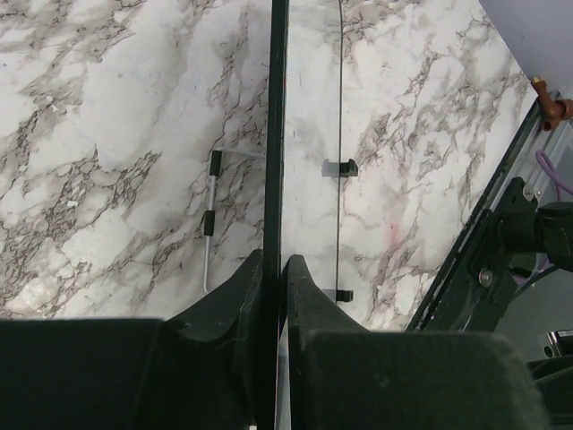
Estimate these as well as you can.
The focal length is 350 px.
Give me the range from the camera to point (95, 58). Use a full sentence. The scene depth at point (95, 58) is 327 millimeters.
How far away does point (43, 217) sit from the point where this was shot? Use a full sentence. The depth of point (43, 217) is 304 millimeters.
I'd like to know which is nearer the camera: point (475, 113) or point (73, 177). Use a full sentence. Depth-wise, of point (475, 113) and point (73, 177), the nearer is point (73, 177).
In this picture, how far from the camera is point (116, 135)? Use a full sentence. In camera coordinates, point (116, 135) has a depth of 332 millimeters.
